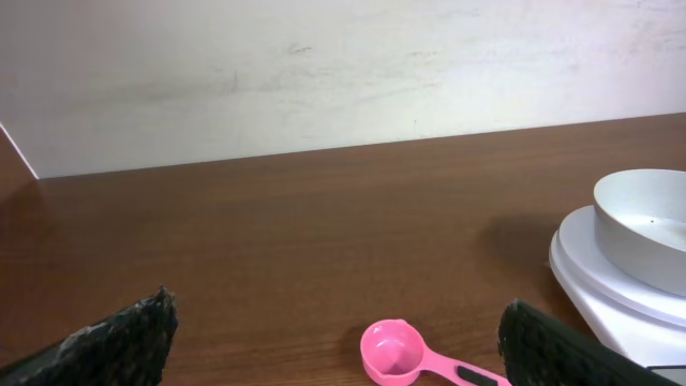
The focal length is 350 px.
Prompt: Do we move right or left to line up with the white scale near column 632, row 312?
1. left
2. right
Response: 2

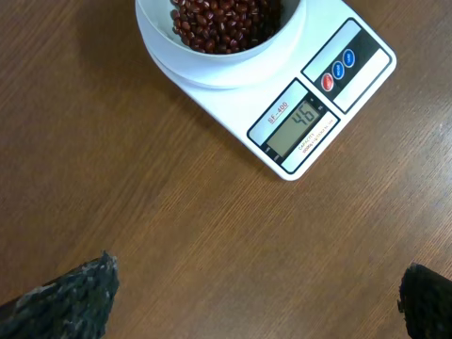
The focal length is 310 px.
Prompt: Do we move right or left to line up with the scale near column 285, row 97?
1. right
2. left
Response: 1

